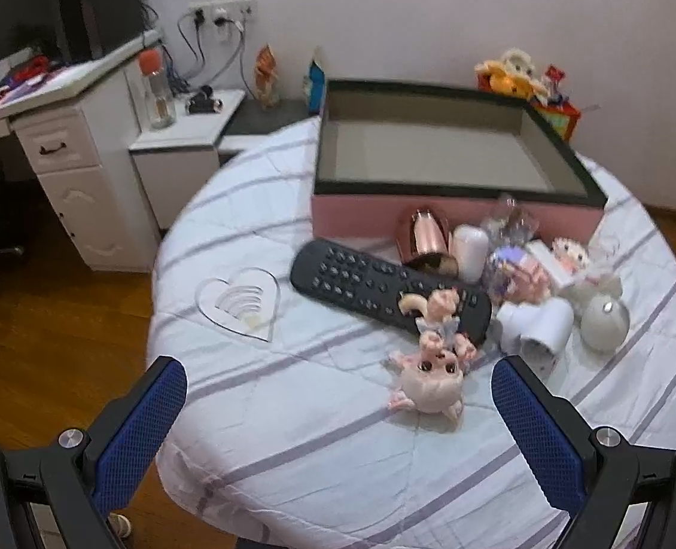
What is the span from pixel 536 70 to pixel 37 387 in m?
2.10

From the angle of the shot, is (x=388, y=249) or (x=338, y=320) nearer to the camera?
(x=338, y=320)

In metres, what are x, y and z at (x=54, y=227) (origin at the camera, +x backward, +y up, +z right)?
(-1.378, 0.203, -1.366)

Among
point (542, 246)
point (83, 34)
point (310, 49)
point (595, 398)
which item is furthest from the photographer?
point (310, 49)

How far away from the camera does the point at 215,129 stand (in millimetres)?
1002

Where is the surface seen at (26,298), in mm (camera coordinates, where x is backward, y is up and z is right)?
(-1111, -124, -1279)

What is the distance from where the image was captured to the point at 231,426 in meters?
0.21

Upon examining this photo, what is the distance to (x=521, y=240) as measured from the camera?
0.28 metres

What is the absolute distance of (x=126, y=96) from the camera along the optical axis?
901mm

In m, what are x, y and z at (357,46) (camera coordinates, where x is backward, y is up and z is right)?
(-1.074, 0.768, 0.067)

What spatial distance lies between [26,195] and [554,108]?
2.60 meters

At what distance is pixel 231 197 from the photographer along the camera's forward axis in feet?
1.15

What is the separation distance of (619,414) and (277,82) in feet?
4.13

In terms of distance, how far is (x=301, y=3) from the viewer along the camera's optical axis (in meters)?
0.96

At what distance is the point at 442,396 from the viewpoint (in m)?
0.20

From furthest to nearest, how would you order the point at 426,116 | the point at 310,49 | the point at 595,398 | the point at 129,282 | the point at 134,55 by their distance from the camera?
the point at 129,282 > the point at 310,49 > the point at 134,55 > the point at 426,116 > the point at 595,398

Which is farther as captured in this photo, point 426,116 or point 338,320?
point 426,116

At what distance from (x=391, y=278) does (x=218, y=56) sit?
1.23 m

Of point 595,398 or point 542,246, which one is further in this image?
point 542,246

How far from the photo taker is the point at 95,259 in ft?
3.77

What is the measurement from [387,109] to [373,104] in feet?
0.07

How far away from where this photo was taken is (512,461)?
0.629 ft

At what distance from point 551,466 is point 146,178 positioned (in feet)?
4.11
